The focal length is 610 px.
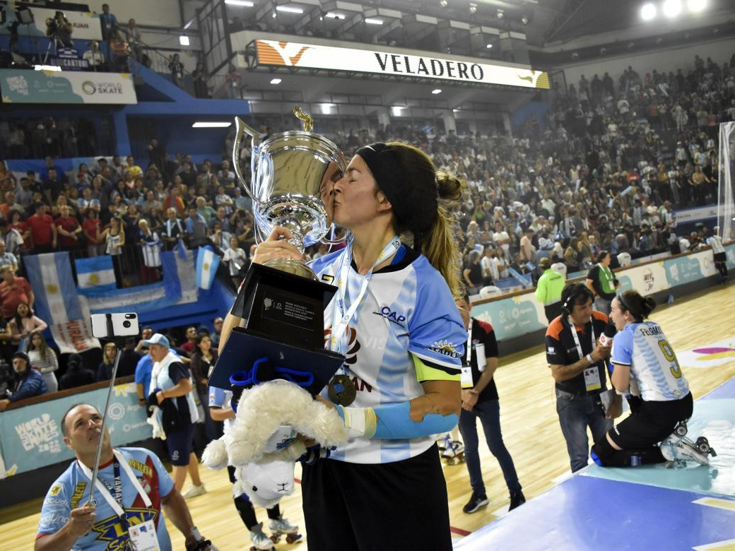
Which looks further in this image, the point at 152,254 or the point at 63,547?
the point at 152,254

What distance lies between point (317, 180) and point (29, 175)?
12.0 metres

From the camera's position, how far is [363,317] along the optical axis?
54.6 inches

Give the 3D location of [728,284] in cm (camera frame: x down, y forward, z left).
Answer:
(24, 1635, -986)

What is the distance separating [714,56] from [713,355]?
2430 cm

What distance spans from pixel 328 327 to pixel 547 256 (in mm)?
14182

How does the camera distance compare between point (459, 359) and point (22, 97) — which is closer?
point (459, 359)

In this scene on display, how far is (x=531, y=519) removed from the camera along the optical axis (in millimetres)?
3697

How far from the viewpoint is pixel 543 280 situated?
9130mm

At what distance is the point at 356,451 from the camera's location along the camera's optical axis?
1354 millimetres

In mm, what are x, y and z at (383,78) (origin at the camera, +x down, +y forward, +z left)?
(-6653, 20477, -542)

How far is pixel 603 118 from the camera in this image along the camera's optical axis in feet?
84.1

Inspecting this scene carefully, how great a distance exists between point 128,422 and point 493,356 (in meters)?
4.61

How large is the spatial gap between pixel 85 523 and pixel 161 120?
51.0ft

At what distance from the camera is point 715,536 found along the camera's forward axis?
10.2ft

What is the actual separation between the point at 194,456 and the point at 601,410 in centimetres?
404

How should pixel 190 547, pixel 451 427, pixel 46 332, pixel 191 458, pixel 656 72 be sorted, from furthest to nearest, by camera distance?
pixel 656 72 > pixel 46 332 > pixel 191 458 > pixel 190 547 > pixel 451 427

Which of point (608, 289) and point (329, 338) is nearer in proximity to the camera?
point (329, 338)

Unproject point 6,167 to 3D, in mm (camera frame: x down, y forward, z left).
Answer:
(-2154, 12195, 7172)

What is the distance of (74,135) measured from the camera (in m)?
13.8

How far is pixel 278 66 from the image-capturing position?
58.5ft

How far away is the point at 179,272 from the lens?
11.0 metres

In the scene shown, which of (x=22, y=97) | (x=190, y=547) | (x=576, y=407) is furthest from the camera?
(x=22, y=97)
